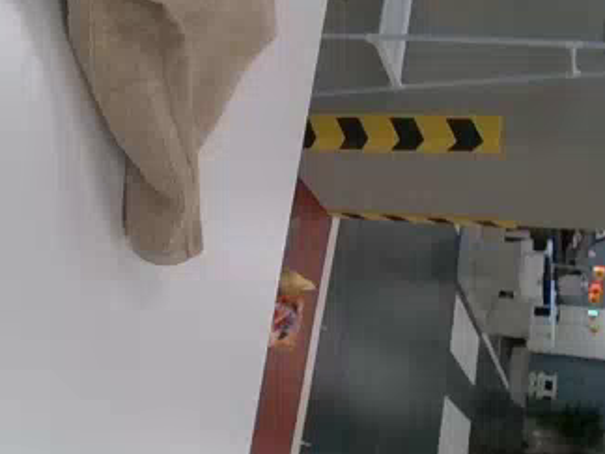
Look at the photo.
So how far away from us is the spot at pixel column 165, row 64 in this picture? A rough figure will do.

43 centimeters

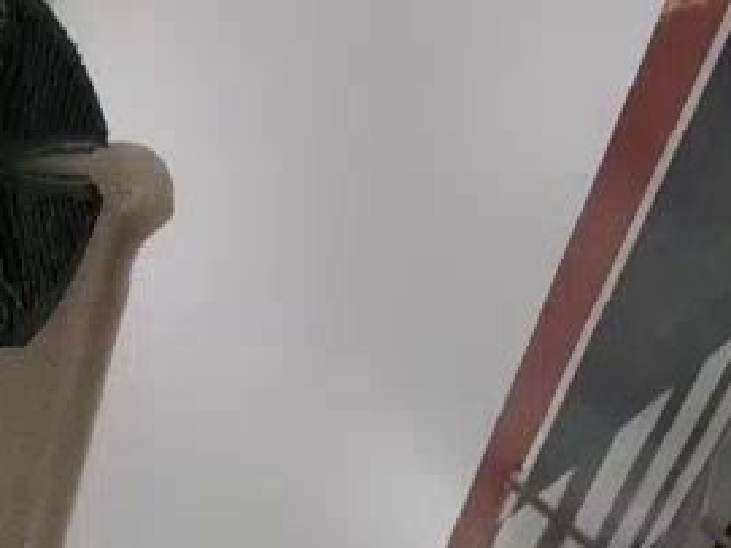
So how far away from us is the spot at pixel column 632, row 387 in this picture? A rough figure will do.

462 centimeters

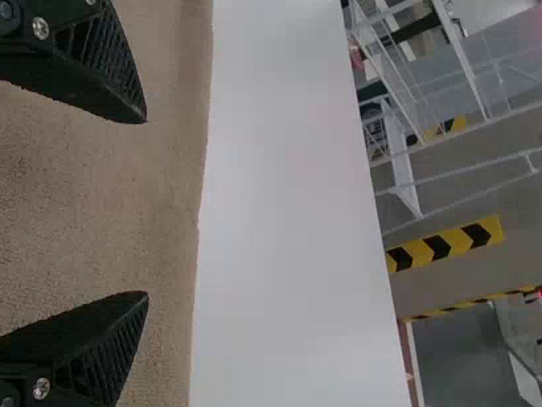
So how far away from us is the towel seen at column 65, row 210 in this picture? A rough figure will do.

26 centimeters

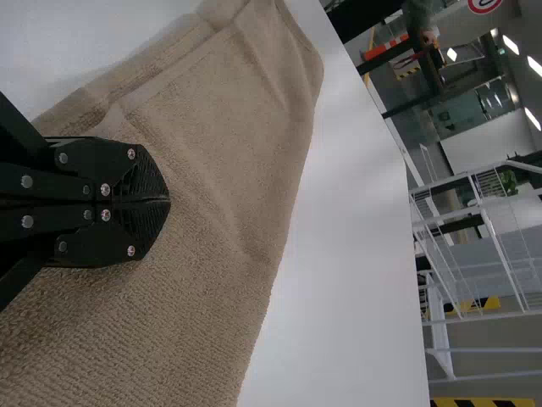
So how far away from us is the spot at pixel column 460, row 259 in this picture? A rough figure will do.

241 centimeters

